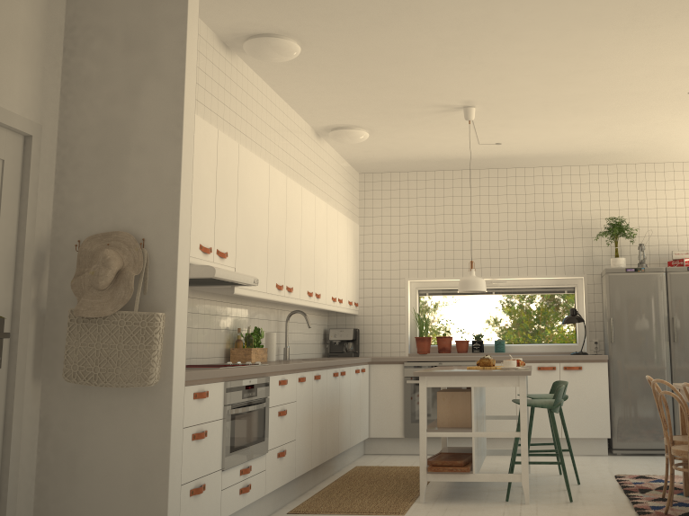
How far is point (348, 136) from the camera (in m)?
6.915
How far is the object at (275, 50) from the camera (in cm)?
492.9
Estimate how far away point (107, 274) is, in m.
3.430
